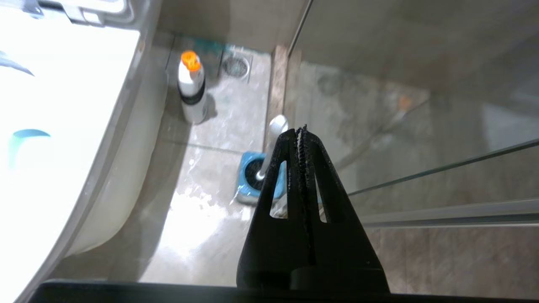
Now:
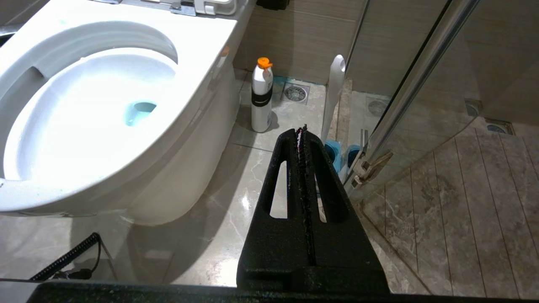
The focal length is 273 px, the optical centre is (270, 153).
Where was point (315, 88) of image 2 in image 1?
[258, 59]
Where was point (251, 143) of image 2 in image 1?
[185, 139]
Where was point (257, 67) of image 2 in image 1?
[182, 65]
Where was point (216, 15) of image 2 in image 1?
[104, 23]
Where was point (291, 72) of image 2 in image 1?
[230, 37]
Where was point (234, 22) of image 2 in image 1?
[137, 32]
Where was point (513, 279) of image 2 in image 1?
[428, 260]
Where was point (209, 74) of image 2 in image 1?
[107, 135]
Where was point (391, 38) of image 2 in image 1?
[348, 13]
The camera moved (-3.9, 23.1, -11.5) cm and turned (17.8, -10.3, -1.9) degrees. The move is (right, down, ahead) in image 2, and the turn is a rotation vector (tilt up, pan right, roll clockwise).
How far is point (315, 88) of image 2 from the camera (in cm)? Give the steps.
Match in image 1: (258, 59)
Lens distortion: small
Without the rotation = (258, 59) rotated by (-17.8, 10.3, 1.9) degrees = (309, 148)
Parallax in y = 148 - 88 = 60 px
Pixels from centre = 148 - 153 = -5 px
Depth = (focal length * move down - pixels from centre * move ahead) / parallax = (273 * 23.1 - (-5) * (-11.5)) / 60 = (6306.3 - 57.5) / 60 = 6248.8 / 60 = 104.1 cm
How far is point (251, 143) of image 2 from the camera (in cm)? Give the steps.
Match in image 1: (185, 139)
Lens distortion: small
Without the rotation = (185, 139) rotated by (-17.8, 10.3, 1.9) degrees = (234, 222)
Parallax in y = 222 - 143 = 79 px
Pixels from centre = 222 - 153 = 69 px
Depth = (focal length * move down - pixels from centre * move ahead) / parallax = (273 * 23.1 - 69 * (-11.5)) / 79 = (6306.3 - (-793.5)) / 79 = 7099.8 / 79 = 89.9 cm
